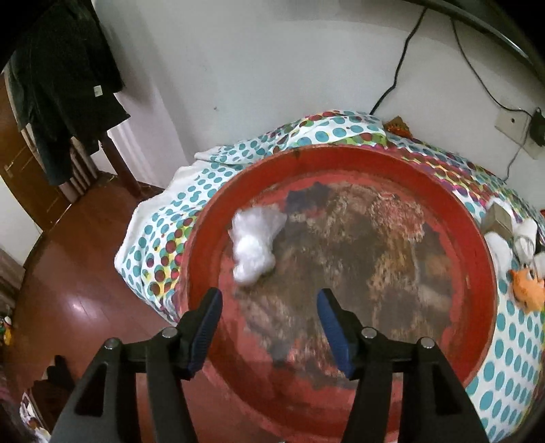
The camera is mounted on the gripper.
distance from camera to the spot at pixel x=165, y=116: 26 inches
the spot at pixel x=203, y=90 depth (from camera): 20 inches
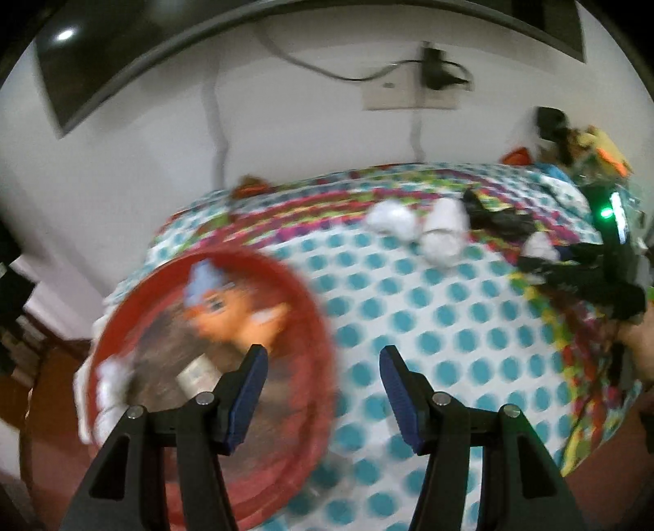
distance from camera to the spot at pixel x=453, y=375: 7 inches
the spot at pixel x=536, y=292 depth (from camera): 8 inches
